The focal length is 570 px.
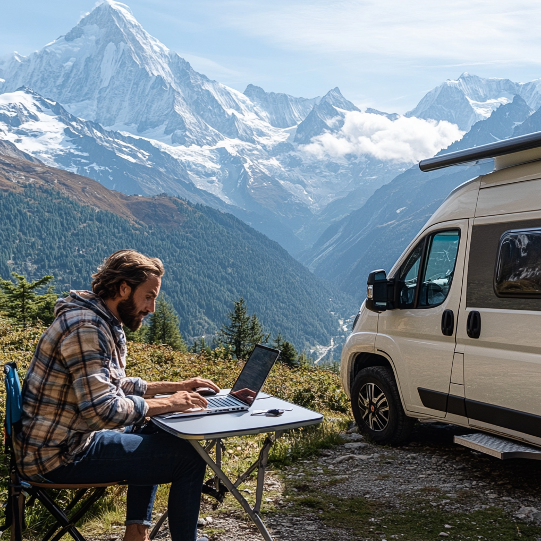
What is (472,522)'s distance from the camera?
15.3 ft

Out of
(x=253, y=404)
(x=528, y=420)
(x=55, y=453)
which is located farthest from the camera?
(x=528, y=420)

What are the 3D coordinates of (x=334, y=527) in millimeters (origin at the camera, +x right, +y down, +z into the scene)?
(518, 2080, 4623)

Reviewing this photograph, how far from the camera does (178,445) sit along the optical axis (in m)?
3.53

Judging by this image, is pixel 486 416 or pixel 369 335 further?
pixel 369 335

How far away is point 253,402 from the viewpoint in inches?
159

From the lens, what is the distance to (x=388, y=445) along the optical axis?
6771mm

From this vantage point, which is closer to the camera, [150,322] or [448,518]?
[448,518]

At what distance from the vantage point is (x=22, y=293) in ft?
90.1

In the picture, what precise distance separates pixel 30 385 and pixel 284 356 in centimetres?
3247

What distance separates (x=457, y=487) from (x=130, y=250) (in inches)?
154

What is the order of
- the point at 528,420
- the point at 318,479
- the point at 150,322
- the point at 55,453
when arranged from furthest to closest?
the point at 150,322 > the point at 318,479 > the point at 528,420 > the point at 55,453

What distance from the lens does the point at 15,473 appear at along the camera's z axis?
10.7 feet

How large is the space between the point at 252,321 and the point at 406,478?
139 feet

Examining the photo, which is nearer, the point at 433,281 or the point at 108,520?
the point at 108,520

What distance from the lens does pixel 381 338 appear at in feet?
21.8

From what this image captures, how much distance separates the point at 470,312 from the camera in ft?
17.9

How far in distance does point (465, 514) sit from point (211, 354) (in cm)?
1274

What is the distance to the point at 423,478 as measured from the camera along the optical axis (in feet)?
19.0

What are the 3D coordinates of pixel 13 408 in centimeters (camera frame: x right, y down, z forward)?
(-143, 77, 318)

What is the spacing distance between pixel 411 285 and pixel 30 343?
8.84 m

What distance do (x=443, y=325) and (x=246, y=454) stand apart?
2.70m

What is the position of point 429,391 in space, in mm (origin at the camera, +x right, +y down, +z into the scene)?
(1638, 1255, 5900)
